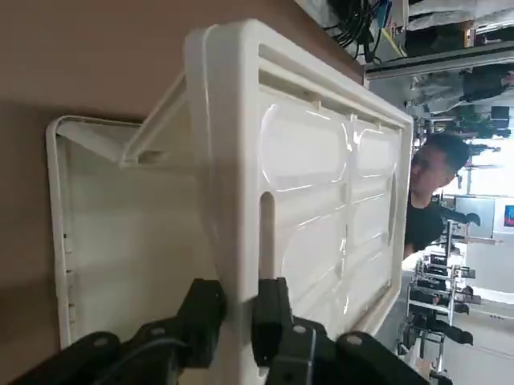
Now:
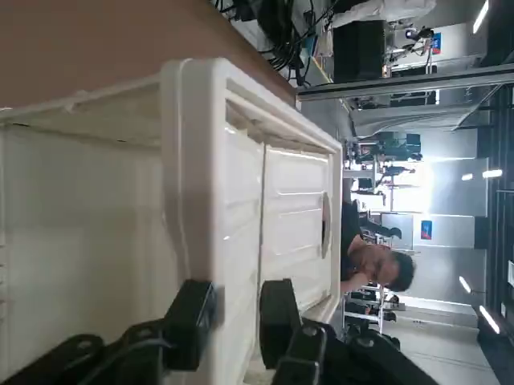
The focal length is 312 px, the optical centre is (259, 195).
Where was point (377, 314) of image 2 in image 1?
[446, 305]
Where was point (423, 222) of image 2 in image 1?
[508, 207]
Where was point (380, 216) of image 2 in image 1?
[454, 200]
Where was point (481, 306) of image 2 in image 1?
out of view
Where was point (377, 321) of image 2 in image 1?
[446, 312]
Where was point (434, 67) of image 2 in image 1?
out of view
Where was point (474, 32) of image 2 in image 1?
out of view
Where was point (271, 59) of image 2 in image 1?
[336, 35]
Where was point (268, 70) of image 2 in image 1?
[332, 48]
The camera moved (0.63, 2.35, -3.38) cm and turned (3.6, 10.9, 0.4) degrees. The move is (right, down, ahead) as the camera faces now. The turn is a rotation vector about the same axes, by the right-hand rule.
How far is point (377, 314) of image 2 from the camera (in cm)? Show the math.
In image 1: (446, 305)
Lens distortion: small
With the camera's turn undone = (446, 305) rotated by (-3.6, -10.9, -0.4) degrees = (377, 316)
Parallax in y = 316 - 314 = 2 px, too small to triangulate
Depth: about 668.0 cm
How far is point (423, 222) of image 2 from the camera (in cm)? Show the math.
In image 1: (508, 207)
Lens distortion: small
With the camera's turn undone = (508, 207) rotated by (-3.6, -10.9, -0.4) degrees = (424, 223)
Parallax in x = 424 - 423 = 1 px, too small to triangulate
Depth: about 607.5 cm
